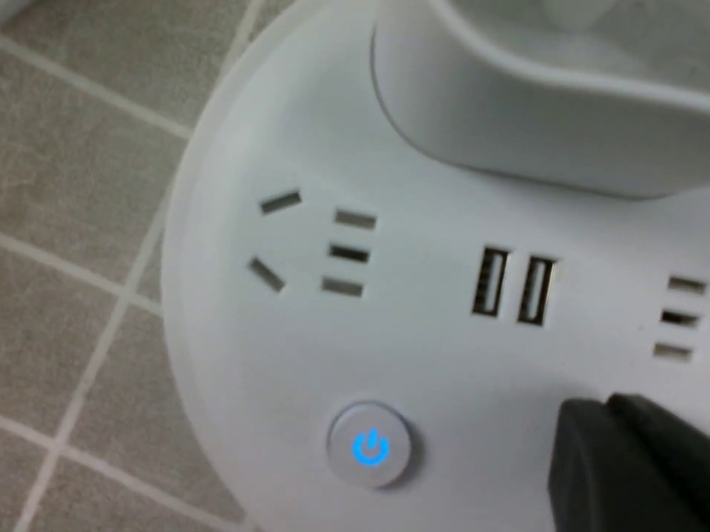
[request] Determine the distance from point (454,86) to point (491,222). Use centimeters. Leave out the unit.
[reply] 4.5
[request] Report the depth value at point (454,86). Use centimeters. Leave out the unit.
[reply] 8.1
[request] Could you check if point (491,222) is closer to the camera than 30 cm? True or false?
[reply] True.
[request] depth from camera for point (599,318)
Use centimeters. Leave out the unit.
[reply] 12.3
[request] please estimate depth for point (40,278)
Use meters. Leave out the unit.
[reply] 0.149
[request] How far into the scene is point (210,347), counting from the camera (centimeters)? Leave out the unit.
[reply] 12.4
